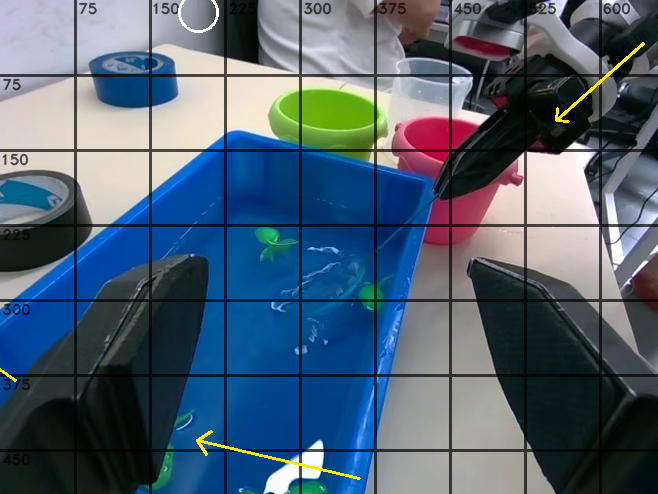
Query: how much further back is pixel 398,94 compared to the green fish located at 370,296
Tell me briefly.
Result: Something like 20.1 cm.
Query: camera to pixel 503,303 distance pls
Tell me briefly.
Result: Maybe 8.3 cm.
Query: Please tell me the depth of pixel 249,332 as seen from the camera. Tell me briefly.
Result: I'd say 27.2 cm.
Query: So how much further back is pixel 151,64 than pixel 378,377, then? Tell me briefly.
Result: Pixel 151,64 is 42.4 cm farther back.
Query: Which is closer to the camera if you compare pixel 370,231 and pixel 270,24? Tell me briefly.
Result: That's pixel 370,231.
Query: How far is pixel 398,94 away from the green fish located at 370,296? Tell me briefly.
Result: My estimate is 30.6 cm.
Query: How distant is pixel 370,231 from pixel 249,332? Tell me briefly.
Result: Best guess: 14.3 cm.
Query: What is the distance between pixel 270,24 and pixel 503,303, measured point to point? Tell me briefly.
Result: It's about 104.1 cm.
